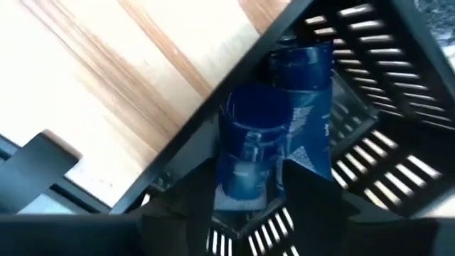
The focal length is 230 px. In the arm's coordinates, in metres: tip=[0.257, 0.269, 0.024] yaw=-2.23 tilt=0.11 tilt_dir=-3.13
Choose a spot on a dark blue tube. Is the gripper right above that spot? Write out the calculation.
Dark blue tube: at (248, 148)
Going straight down, the gripper lands at: (250, 168)
Error right in the picture ≈ -0.004 m
Error up in the picture ≈ 0.016 m
Picture right, in the arm's axes = (cos(yaw), sin(yaw)) = (cos(-2.23), sin(-2.23)) = (-0.612, -0.790)
Picture up, in the arm's axes = (-sin(yaw), cos(yaw)) = (0.790, -0.612)
Move = error right × picture right + error up × picture up = -0.004 × (-0.612, -0.790) + 0.016 × (0.790, -0.612) = (0.015, -0.007) m
Target = tip + move = (0.257, 0.269) + (0.015, -0.007) = (0.272, 0.262) m
Distance to move = √(0.015² + (-0.007)²) = 0.017 m
Lined up (within 0.02 m)? 0.017 < 0.02, so yes
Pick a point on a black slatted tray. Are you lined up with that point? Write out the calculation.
Black slatted tray: at (384, 106)
Going straight down, the gripper lands at: (250, 168)
Error right in the picture ≈ 0.078 m
Error up in the picture ≈ 0.020 m
Picture right, in the arm's axes = (cos(yaw), sin(yaw)) = (cos(-2.23), sin(-2.23)) = (-0.612, -0.790)
Picture up, in the arm's axes = (-sin(yaw), cos(yaw)) = (0.790, -0.612)
Move = error right × picture right + error up × picture up = 0.078 × (-0.612, -0.790) + 0.020 × (0.790, -0.612) = (-0.032, -0.074) m
Target = tip + move = (0.257, 0.269) + (-0.032, -0.074) = (0.225, 0.195) m
Distance to move = √((-0.032)² + (-0.074)²) = 0.081 m
Lined up (within 0.02 m)? 0.081 ≥ 0.02, so no
